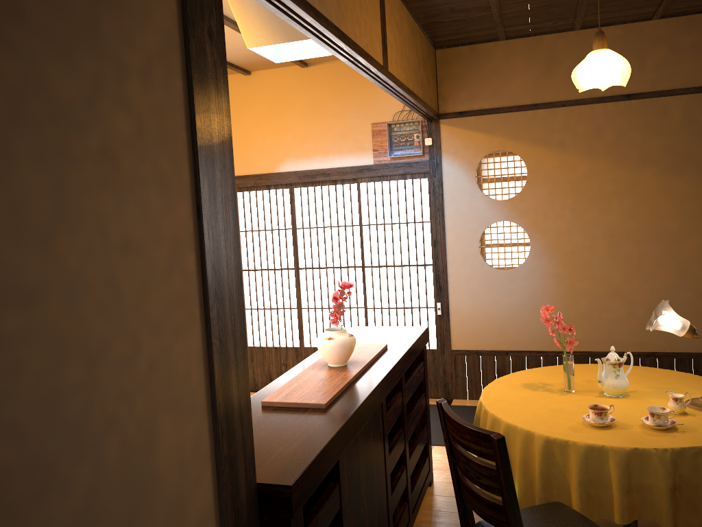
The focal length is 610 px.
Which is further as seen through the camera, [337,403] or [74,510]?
[337,403]

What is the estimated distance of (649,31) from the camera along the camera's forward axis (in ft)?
15.4

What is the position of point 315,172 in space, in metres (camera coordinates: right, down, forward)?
(-0.33, -0.67, 5.58)

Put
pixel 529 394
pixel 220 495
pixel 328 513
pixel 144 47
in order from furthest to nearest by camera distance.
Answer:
pixel 529 394 > pixel 328 513 > pixel 220 495 > pixel 144 47

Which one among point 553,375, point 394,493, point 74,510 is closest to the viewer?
point 74,510

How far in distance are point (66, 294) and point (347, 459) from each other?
4.66 ft

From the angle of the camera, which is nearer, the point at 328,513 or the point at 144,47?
the point at 144,47

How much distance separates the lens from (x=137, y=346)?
1.25 meters

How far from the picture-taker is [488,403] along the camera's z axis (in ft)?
10.1

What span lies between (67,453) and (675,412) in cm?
265

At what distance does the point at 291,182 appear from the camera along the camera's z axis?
223 inches

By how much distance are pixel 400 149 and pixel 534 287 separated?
1634mm

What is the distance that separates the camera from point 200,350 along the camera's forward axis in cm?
147

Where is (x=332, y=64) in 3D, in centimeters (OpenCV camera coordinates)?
(-17, -163, 546)

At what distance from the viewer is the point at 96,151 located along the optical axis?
3.78ft

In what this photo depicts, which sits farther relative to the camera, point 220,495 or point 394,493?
point 394,493

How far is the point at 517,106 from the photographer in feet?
16.5

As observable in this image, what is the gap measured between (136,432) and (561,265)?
4.37 m

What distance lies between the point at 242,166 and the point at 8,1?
191 inches

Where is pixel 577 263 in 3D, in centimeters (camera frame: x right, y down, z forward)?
(186, 14, 498)

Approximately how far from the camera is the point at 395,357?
3028 millimetres

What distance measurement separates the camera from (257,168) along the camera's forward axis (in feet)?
18.9

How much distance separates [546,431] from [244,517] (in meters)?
1.56
